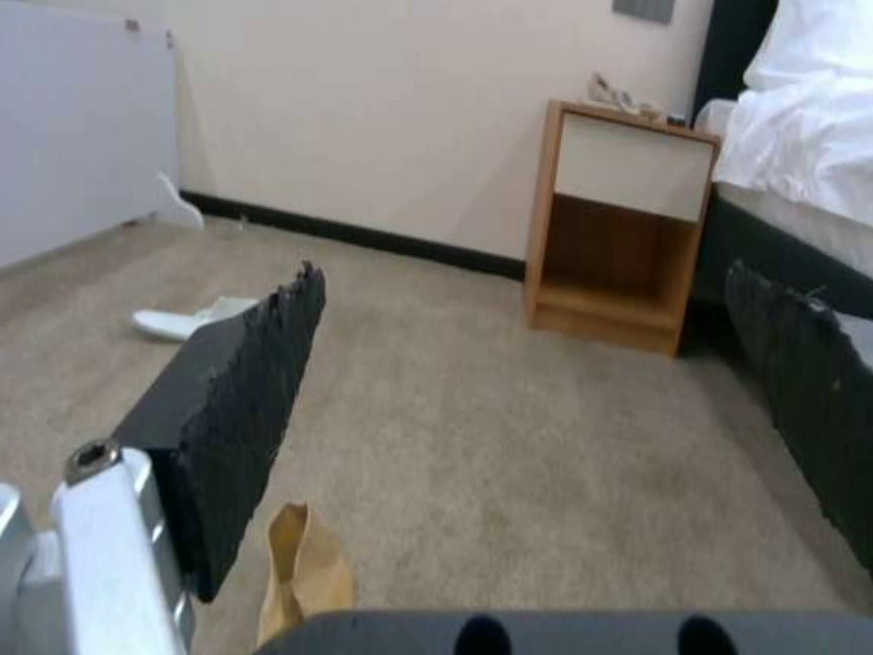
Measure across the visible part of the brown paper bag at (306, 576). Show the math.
True size: about 9.5 cm
Edge pixels: (270, 573), (352, 581)
Size in the image = sqrt((352 - 270)^2 + (581 - 573)^2) = 82 px
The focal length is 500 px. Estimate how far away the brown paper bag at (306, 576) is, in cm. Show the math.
Depth = focal length * true size / size in the image = 500 * 9.5 / 82 = 57.9 cm
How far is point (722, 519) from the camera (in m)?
0.814
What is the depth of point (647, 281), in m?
1.536
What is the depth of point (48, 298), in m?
1.000
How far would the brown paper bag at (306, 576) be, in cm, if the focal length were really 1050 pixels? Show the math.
Depth = focal length * true size / size in the image = 1050 * 9.5 / 82 = 121.6 cm
